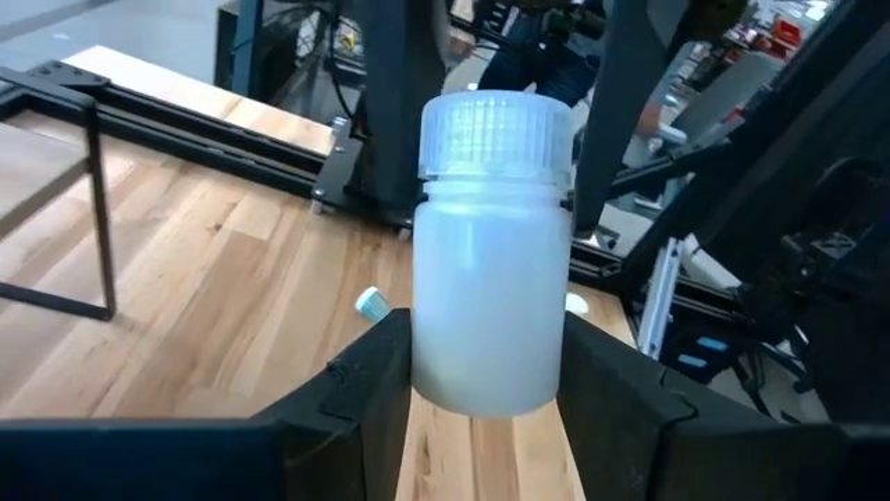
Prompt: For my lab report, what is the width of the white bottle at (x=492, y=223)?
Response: Approx. 3.3 cm

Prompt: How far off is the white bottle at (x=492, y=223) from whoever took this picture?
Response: Approx. 8.7 cm

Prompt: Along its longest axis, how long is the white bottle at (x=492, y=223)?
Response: Approx. 6.4 cm

